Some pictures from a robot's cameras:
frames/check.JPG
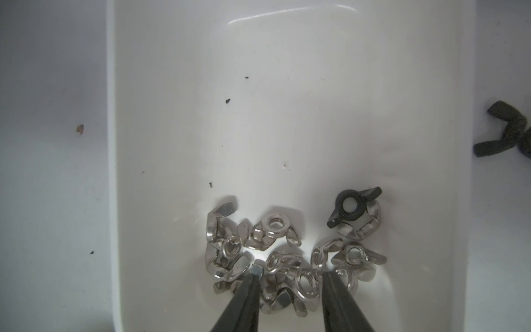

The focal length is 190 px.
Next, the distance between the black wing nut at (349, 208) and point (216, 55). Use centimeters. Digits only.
14.8
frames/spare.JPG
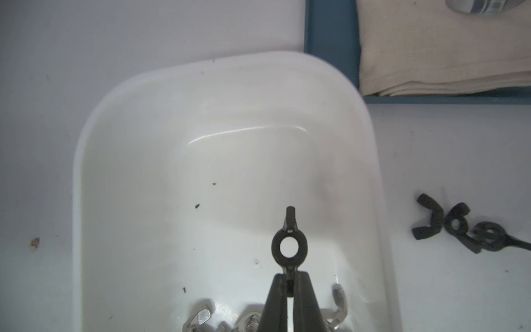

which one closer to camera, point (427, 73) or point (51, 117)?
point (427, 73)
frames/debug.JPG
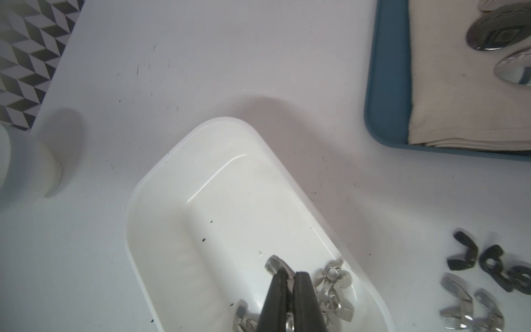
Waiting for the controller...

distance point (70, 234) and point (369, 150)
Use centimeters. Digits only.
40.6
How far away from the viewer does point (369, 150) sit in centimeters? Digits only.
19.8
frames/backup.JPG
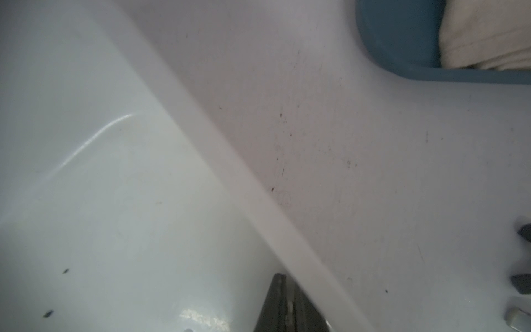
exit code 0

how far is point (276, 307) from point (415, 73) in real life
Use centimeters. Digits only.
12.4
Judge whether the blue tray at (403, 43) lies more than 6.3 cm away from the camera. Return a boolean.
True
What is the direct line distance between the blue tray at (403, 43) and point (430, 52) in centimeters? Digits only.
1.6
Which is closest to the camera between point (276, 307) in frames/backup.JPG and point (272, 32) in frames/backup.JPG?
point (276, 307) in frames/backup.JPG
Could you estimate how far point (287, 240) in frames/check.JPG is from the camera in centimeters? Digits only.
13.9
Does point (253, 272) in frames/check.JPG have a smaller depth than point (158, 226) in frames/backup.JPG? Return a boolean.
False
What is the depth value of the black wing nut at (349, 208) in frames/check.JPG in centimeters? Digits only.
13.1
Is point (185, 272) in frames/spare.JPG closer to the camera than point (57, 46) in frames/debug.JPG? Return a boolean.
True
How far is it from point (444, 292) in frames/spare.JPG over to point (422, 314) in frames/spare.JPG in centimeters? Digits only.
2.3
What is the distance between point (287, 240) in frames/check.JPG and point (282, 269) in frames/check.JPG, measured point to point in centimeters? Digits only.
2.0
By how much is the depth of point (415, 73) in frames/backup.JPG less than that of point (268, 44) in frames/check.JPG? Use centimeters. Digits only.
4.1
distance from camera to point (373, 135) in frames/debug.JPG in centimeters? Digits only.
19.4
